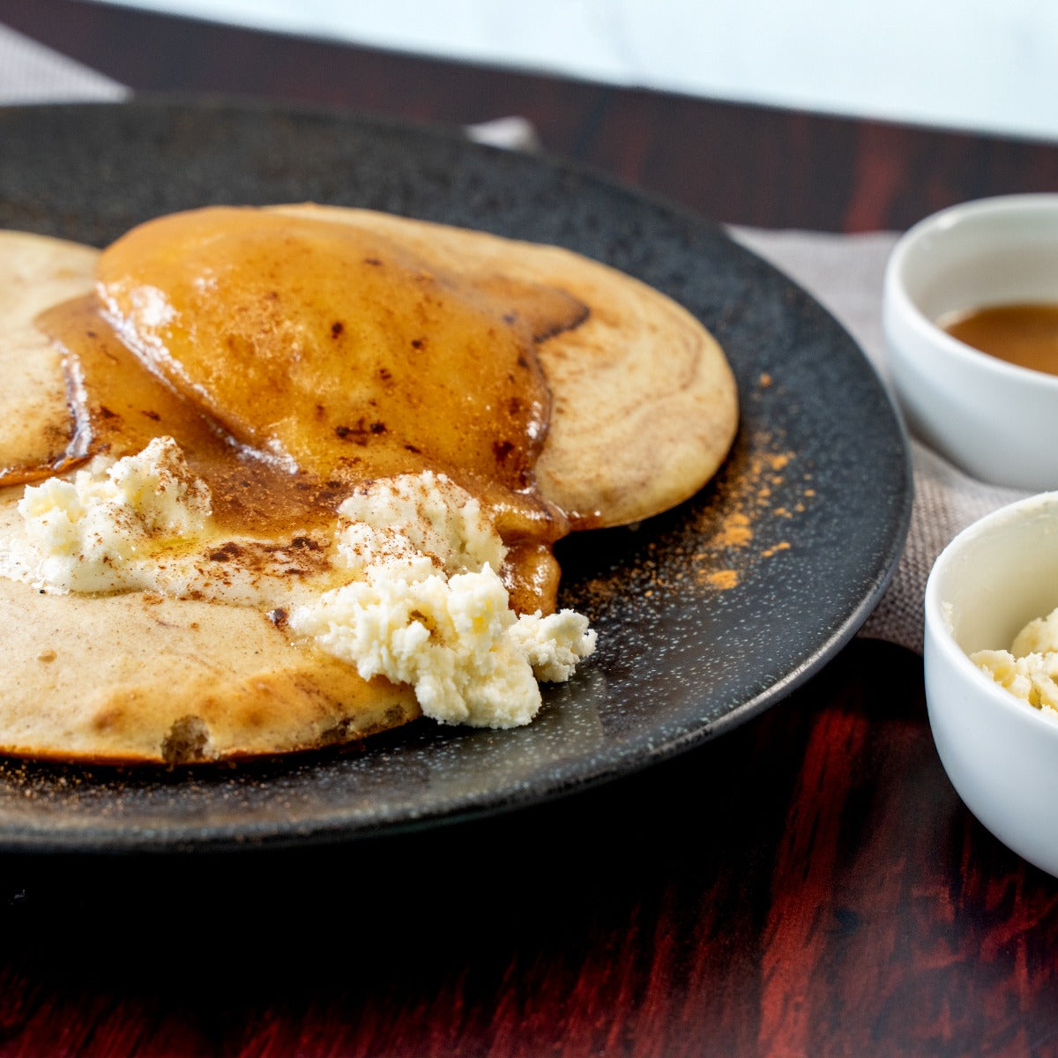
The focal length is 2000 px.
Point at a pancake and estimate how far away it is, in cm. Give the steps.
Pixel: (599, 374)
Endpoints: (301, 205), (708, 478)
Apparent size = sqrt((708 - 301)^2 + (478 - 205)^2) = 490 px
Actual size ≈ 10.2 cm
Depth = focal length * actual size / apparent size = 2000 * 10.2 / 490 = 41.6 cm
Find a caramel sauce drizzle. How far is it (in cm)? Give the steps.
Pixel: (317, 372)
Endpoints: (51, 309), (546, 432)
Apparent size = sqrt((546 - 51)^2 + (432 - 309)^2) = 510 px
Actual size ≈ 9.8 cm
Depth = focal length * actual size / apparent size = 2000 * 9.8 / 510 = 38.4 cm
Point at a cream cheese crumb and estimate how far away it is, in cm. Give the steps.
Pixel: (439, 608)
Endpoints: (339, 509), (539, 702)
Apparent size = sqrt((539 - 339)^2 + (702 - 509)^2) = 278 px
Actual size ≈ 4.7 cm
Depth = focal length * actual size / apparent size = 2000 * 4.7 / 278 = 33.8 cm
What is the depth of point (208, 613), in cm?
34.1
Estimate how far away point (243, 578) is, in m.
0.345
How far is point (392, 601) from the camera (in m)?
0.334
